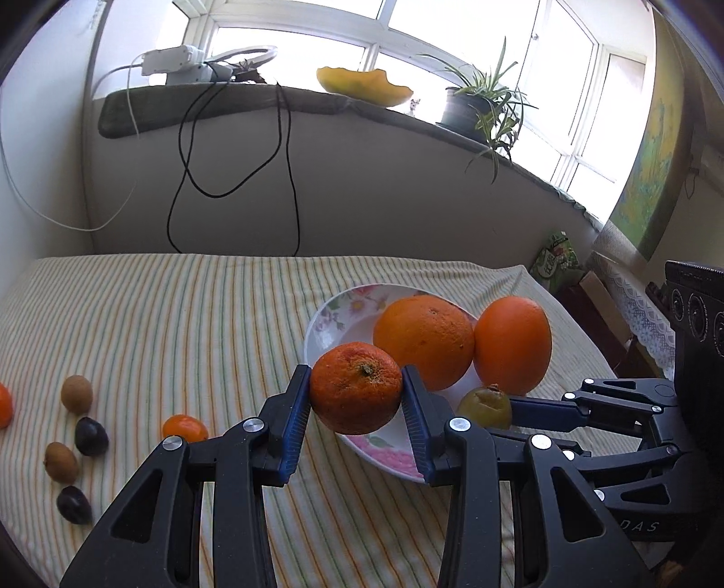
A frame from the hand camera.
Please report the distance between the lens and the point at <208, 335>.
About 8 inches.

I'd like to know the distance between the point at <197, 321> and the point at <263, 471>.
Around 7 inches, point to point.

Kindly provide the distance between the point at <394, 350> and the point at <396, 505>.
Just about 4 inches.

distance from camera to the point at <583, 209>?
26 inches.

Pick the nearer of the point at <420, 424> and the point at <394, 350>.
Should be the point at <420, 424>.

